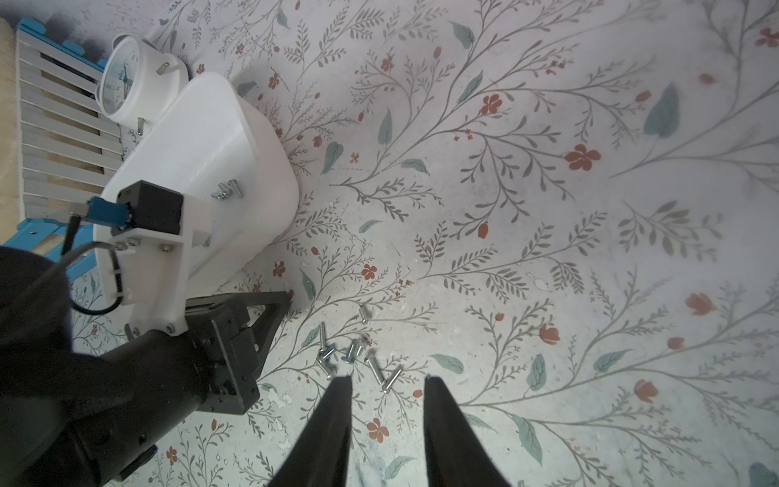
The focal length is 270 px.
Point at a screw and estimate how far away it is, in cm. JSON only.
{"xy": [396, 374], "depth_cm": 22.4}
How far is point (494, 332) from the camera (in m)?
0.20
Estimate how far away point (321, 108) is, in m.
0.28
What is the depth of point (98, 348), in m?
0.41
